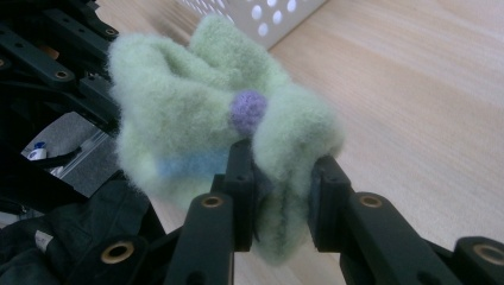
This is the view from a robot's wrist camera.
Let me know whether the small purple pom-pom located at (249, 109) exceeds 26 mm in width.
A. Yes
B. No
B
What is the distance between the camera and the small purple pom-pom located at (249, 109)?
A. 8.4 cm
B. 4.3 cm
A
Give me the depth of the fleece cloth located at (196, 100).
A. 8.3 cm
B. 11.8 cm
A
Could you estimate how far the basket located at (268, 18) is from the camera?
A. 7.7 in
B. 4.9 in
A
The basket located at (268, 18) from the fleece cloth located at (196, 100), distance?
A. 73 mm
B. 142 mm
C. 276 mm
B
